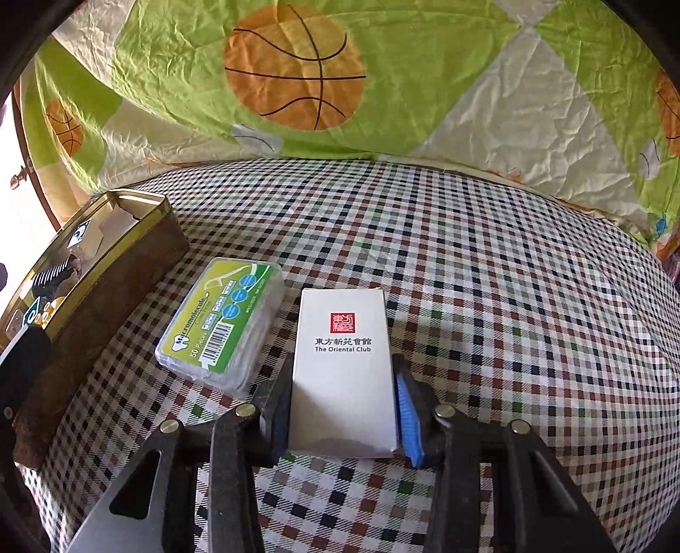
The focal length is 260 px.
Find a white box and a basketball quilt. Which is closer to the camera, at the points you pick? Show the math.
White box: at (343, 409), depth: about 9.0 cm
Basketball quilt: at (522, 102), depth: about 16.7 cm
Depths: 9.0 < 16.7
Closer to the camera: white box
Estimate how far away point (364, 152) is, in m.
0.273
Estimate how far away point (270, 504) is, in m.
0.085
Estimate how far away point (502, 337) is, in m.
0.136
